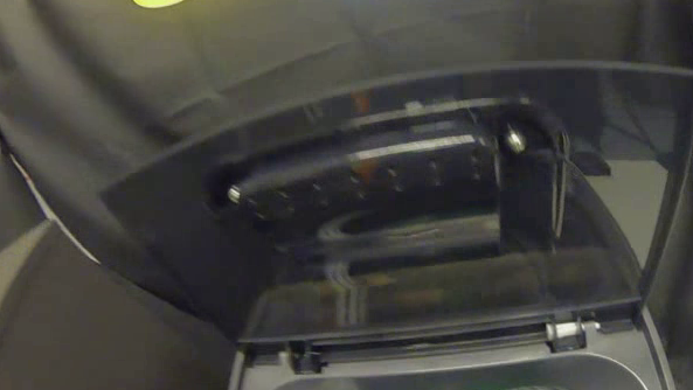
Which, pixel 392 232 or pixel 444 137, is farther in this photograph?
pixel 392 232

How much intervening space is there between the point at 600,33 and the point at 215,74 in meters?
0.766

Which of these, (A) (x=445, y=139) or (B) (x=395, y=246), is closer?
(A) (x=445, y=139)

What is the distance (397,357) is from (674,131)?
29.3 cm

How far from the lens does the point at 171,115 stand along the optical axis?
77.9 centimetres

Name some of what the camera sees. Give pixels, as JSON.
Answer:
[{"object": "transparent lid", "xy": [425, 210]}]

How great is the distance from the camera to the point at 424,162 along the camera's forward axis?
189mm

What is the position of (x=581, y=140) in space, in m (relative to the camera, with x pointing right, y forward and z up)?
(0.114, 0.167, 0.037)

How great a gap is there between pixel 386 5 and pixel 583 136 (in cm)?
59.9

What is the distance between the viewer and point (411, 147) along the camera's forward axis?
186mm

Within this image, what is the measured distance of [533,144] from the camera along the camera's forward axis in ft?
0.571

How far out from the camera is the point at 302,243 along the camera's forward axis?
0.238 metres

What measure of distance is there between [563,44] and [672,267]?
0.680 m

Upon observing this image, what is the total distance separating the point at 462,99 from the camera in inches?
6.63

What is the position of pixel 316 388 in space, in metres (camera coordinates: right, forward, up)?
(-0.037, 0.313, -0.201)

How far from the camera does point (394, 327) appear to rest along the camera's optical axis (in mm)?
289

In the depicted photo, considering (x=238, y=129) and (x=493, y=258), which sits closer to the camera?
(x=238, y=129)

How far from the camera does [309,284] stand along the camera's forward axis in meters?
0.266
